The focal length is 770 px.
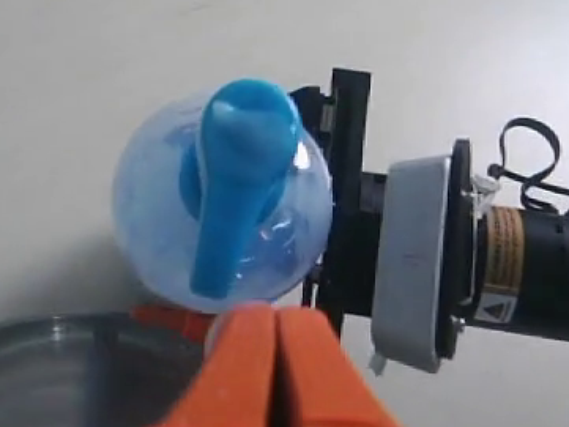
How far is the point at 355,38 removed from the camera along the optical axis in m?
0.60

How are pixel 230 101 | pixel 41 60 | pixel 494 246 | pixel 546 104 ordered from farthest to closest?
pixel 546 104, pixel 41 60, pixel 494 246, pixel 230 101

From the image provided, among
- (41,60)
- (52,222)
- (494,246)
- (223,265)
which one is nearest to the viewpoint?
(223,265)

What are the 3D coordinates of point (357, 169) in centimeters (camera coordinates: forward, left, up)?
(34.0, -3.2, 1.9)

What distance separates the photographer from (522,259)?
1.087ft

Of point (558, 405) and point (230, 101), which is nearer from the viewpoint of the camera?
point (230, 101)

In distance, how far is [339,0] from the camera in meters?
0.61

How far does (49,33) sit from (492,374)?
14.45 inches

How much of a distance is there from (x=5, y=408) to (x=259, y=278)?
19.5cm

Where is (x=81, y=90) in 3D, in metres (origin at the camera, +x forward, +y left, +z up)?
(0.512, 0.136, 0.082)

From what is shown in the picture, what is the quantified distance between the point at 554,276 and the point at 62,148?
0.31m

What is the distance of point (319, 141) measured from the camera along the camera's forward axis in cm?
34.8

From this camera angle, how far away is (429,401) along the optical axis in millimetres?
468

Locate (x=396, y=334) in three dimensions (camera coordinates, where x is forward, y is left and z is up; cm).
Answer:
(28.2, -4.0, -4.3)

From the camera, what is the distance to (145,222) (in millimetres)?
280

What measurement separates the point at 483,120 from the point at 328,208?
326 mm

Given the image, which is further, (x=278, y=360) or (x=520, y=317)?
(x=520, y=317)

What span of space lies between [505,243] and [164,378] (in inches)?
7.90

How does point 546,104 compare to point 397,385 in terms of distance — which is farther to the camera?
point 546,104

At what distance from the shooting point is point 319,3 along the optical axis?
0.61m

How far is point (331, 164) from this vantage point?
0.34 metres

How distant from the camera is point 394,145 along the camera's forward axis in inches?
21.91

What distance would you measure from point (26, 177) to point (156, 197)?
227 millimetres
